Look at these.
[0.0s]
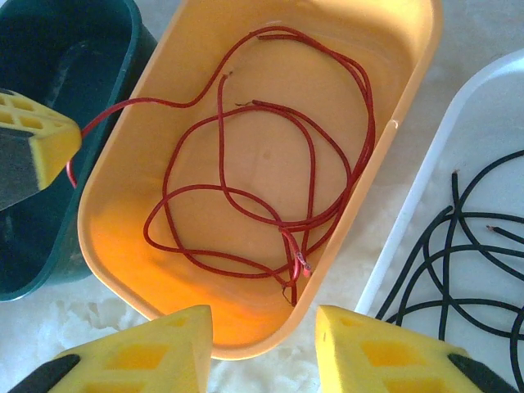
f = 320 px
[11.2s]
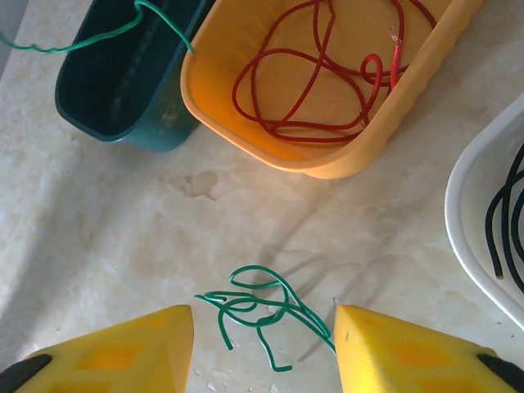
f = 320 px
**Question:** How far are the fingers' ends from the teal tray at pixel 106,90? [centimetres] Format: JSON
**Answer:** {"value_cm": 35.6}

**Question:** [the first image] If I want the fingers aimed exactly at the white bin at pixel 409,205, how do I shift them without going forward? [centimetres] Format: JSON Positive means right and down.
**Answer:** {"right_cm": 7.0, "down_cm": -0.3}

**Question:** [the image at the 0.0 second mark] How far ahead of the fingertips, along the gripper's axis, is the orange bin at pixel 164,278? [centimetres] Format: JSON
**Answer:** {"value_cm": 11.8}

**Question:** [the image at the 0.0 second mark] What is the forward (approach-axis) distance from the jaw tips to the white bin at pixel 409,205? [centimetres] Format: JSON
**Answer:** {"value_cm": 6.8}

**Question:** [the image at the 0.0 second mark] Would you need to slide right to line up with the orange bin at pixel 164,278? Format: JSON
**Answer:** {"value": false}

